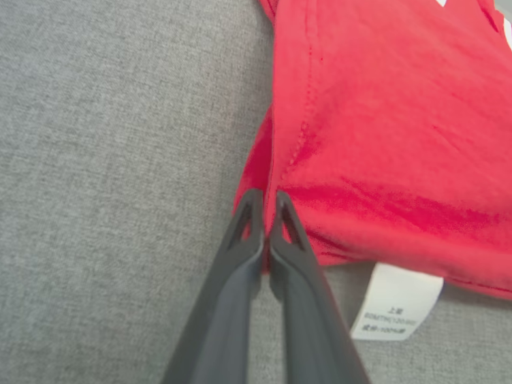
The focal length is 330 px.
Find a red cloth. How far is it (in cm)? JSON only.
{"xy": [453, 165], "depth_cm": 15.5}
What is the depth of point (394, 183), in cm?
14.0
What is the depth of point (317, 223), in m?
0.126
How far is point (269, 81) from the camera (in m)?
0.158
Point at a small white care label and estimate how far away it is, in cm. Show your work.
Pixel: (402, 295)
Edge pixels: (384, 340), (410, 270)
Span in pixels = sqrt((410 - 384)^2 + (340 - 270)^2) = 75 px
Physical span: about 2.9 cm
Depth = focal length * physical span / span in pixels = 330 * 2.9 / 75 = 12.8 cm
